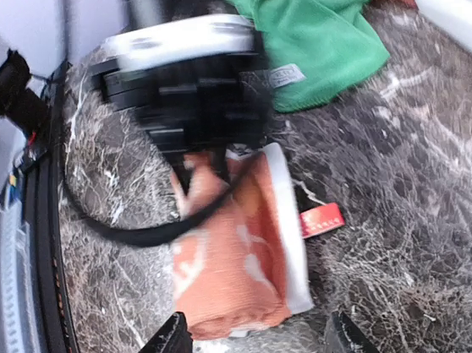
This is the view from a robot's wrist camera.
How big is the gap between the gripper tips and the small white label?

about 23.4cm

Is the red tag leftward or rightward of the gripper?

right

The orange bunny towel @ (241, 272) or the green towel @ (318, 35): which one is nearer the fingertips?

the orange bunny towel

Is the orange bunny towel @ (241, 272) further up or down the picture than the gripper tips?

up

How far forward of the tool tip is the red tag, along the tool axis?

about 9.3cm

